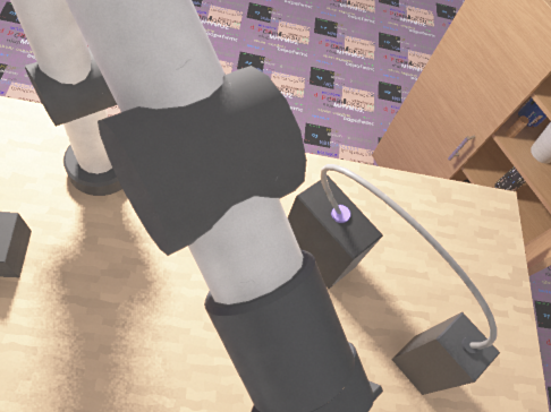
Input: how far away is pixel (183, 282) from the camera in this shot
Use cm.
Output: 66.4 centimetres
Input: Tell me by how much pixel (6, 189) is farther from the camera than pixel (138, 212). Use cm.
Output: 44.1 centimetres
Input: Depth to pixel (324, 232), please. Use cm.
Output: 60.5 centimetres
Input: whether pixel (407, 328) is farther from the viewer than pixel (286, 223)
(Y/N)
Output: Y
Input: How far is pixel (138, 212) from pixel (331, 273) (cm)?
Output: 44.2 centimetres
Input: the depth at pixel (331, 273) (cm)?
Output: 65.3 centimetres
